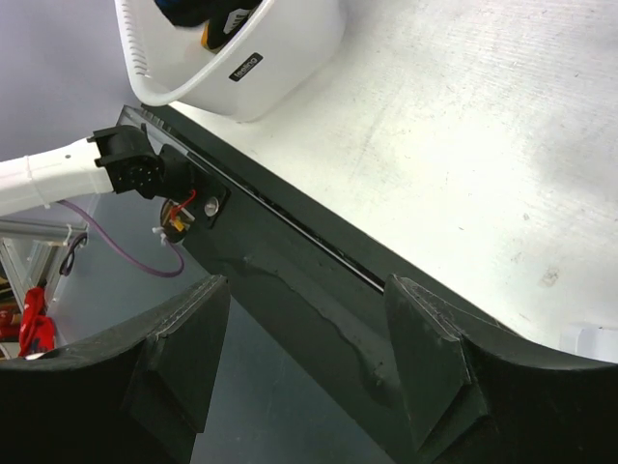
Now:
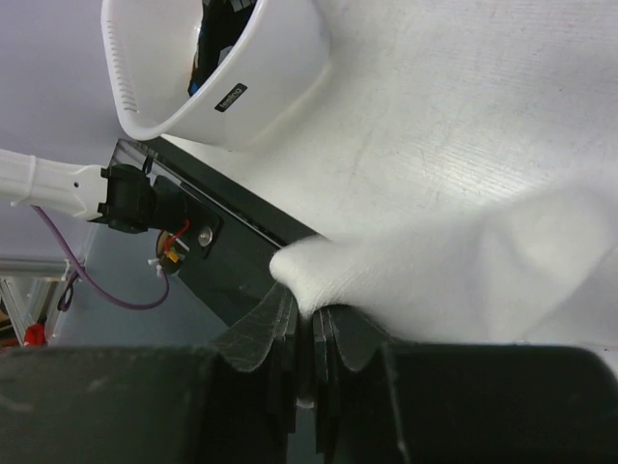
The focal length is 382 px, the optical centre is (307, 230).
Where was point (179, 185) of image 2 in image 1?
[185, 154]
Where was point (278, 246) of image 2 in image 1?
[284, 219]
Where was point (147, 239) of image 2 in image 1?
[152, 208]
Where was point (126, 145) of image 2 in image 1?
[132, 112]
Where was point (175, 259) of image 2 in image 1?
[180, 228]
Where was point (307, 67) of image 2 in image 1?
[323, 40]
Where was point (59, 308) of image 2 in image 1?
[60, 273]
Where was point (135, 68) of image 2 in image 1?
[147, 32]
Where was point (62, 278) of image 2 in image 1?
[63, 243]
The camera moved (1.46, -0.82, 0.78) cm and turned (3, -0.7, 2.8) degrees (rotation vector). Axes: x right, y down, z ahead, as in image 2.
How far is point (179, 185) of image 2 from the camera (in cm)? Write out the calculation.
In image 1: (185, 154)
Lens distortion: small
With the camera's turn undone = (185, 154) rotated by (-3, 0.7, -2.8) degrees = (188, 181)
Parallax in x = 188 − 179 = 9 px, too small to triangulate
Estimated depth ≈ 65.2 cm
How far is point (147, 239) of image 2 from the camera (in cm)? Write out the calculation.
In image 1: (152, 208)
Lens distortion: small
With the camera's turn undone = (152, 208) rotated by (-3, 0.7, -2.8) degrees = (157, 236)
Parallax in x = 157 − 147 = 10 px
Pixels from centre = 157 − 307 = -150 px
Depth = (focal length × move right − pixels from centre × move ahead) / parallax = (382 × 1.46 − (-150) × 0.78) / 10 = (557.72 − (-117)) / 10 = 674.72 / 10 = 67.5 cm
